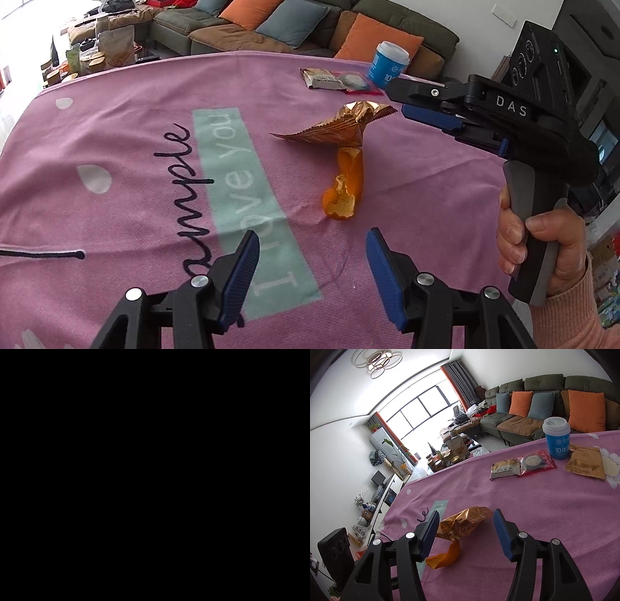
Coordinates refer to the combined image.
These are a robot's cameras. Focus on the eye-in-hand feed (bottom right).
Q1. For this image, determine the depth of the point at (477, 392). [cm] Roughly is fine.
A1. That's 236 cm.

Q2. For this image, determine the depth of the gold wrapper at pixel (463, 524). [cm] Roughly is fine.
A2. That's 13 cm.

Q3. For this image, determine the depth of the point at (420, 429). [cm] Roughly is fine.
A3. That's 395 cm.

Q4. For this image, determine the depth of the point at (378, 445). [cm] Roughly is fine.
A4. That's 241 cm.

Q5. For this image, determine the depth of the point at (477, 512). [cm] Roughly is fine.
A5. That's 14 cm.

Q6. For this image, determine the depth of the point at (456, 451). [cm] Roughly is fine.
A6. That's 102 cm.

